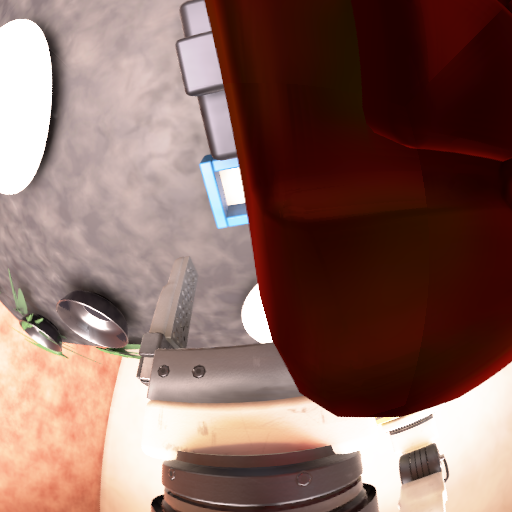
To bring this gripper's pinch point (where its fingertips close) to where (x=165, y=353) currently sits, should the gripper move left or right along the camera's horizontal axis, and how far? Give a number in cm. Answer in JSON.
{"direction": "left", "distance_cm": 2.8}

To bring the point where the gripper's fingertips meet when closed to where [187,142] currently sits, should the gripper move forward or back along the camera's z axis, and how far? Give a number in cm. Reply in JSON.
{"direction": "forward", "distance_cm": 6.7}

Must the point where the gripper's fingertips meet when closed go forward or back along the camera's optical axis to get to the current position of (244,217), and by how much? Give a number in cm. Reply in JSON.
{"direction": "forward", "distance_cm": 9.3}

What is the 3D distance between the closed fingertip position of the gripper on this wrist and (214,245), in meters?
0.163

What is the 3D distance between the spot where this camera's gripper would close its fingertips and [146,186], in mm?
174

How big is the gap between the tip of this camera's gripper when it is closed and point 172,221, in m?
0.167

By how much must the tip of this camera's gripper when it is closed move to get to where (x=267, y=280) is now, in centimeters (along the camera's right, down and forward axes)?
(0.5, 0.2, -10.5)

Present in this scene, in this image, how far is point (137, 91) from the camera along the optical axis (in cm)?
15.4

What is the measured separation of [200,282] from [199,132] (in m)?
0.215

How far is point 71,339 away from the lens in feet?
1.581

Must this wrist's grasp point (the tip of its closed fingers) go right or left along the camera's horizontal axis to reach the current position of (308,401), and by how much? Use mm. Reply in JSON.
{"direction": "right", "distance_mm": 18}

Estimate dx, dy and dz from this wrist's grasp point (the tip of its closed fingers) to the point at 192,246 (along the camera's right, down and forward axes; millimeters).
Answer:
(-80, -13, 153)

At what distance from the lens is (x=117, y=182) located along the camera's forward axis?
216 mm

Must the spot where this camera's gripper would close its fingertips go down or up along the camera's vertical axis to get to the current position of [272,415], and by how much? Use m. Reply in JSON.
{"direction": "down", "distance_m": 0.042}

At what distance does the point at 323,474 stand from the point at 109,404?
2944 mm

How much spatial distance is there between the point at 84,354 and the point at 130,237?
2.396m

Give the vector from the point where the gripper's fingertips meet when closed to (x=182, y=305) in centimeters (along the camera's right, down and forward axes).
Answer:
(-3.3, 2.3, -2.8)

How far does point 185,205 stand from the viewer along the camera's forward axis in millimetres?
244

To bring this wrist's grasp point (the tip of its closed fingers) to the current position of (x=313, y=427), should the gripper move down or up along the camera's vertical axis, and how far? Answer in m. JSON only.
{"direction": "down", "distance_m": 0.044}

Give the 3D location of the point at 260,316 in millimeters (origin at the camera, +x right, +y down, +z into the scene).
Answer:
(8, 104, 371)
